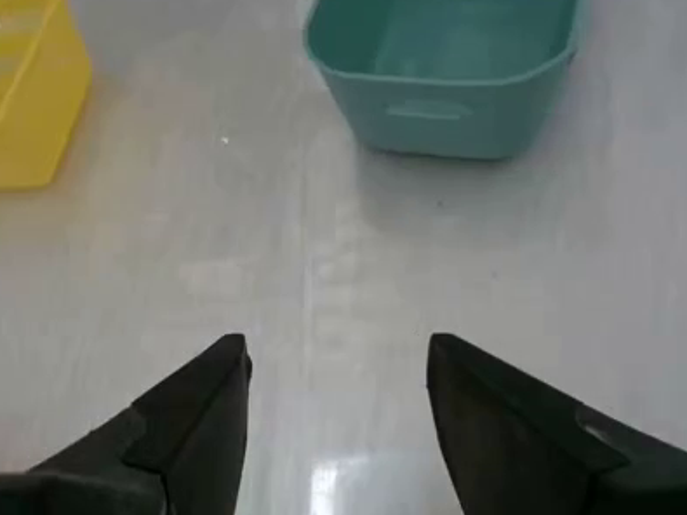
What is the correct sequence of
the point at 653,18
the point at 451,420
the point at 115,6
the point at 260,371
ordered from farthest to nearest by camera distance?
the point at 115,6, the point at 653,18, the point at 260,371, the point at 451,420

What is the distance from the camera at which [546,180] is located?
247mm

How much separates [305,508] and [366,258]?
10.3cm

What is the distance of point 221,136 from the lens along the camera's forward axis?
0.301m

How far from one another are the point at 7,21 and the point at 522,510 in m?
0.383

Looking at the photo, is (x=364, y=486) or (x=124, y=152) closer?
(x=364, y=486)

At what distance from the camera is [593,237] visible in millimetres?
229

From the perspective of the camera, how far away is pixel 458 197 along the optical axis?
0.825 feet

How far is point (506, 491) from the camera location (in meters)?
0.078

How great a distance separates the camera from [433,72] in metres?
0.283

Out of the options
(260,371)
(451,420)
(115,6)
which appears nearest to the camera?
(451,420)

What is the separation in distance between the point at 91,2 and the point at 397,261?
32.1cm

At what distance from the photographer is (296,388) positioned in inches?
8.75

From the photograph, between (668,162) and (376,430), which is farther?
(668,162)

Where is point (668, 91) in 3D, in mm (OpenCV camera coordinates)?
(139, -71, 257)

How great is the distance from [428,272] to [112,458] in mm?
187

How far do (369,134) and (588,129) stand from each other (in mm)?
95

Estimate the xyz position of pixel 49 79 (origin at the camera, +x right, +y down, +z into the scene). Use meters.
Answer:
(-0.164, -0.099, 0.298)

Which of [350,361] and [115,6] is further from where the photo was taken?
[115,6]

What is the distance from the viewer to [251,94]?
313 millimetres

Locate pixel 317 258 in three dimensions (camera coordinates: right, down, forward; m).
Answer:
(-0.012, 0.000, 0.250)

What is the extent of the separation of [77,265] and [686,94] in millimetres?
292

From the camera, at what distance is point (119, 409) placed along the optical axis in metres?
0.232
